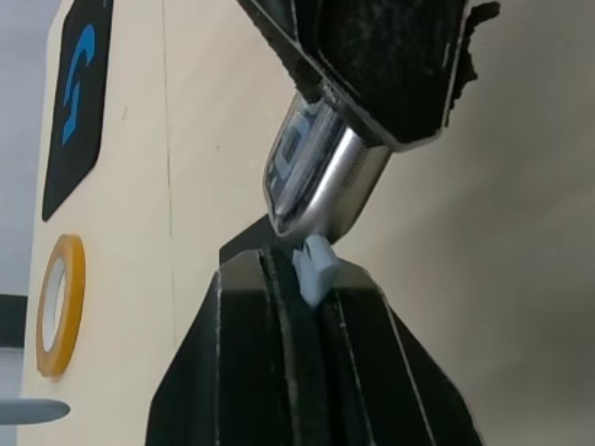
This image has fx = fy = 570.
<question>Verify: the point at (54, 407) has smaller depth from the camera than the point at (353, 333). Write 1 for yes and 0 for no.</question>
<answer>0</answer>
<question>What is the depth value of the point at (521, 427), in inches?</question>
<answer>4.2 inches.</answer>
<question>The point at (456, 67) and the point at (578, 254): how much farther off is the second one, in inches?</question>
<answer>1.5 inches.</answer>
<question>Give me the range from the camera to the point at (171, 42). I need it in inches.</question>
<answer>13.0 inches.</answer>
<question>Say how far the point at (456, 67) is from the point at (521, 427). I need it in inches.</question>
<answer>2.8 inches.</answer>
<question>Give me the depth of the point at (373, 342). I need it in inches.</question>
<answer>2.6 inches.</answer>
